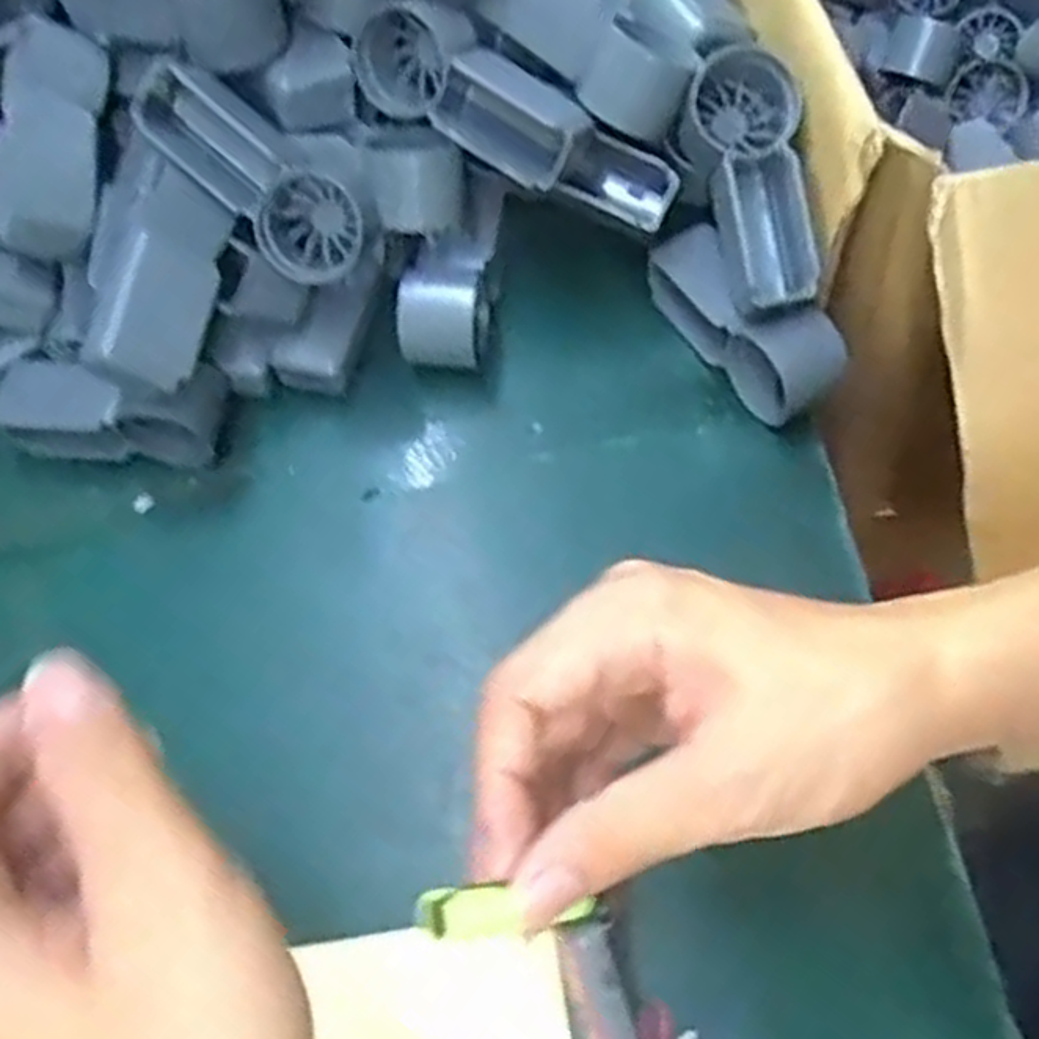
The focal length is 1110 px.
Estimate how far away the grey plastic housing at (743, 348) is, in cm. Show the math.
Endpoints: (673, 236), (818, 399)
Real size: about 8.7 cm
Apparent size = sqrt((818 - 673)^2 + (399 - 236)^2) = 218 px
Distance from the camera = focal length * real size / apparent size = 1110 * 8.7 / 218 = 44.3 cm
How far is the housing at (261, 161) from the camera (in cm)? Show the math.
Endpoints: (139, 84), (359, 261)
Real size: about 10.7 cm
Apparent size = sqrt((359 - 139)^2 + (261 - 84)^2) = 282 px
Distance from the camera = focal length * real size / apparent size = 1110 * 10.7 / 282 = 42.1 cm
